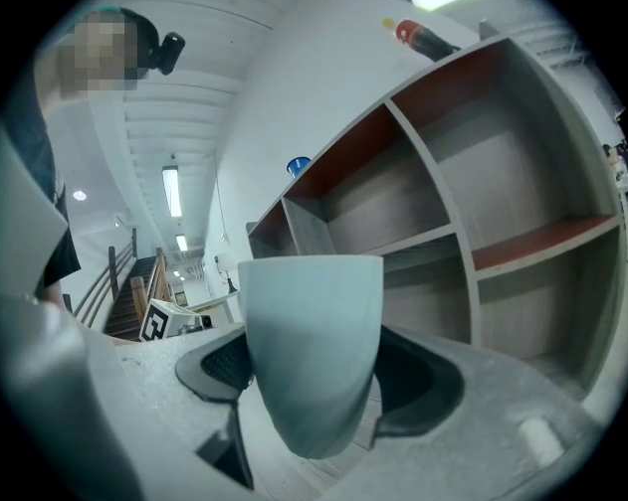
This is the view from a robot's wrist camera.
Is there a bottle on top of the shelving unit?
Yes, there is a bottle lying on top of it.
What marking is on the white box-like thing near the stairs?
A black-and-white square marker pattern
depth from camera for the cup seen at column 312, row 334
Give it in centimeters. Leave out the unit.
6.6
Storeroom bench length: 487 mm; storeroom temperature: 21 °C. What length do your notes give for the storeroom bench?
The storeroom bench is listed as 487 mm long.
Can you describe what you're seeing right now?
I see my gripper around a pale cup in front of an open shelving unit, with a person standing to the left and a staircase in the background.
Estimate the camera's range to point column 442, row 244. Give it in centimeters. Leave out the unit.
23.2
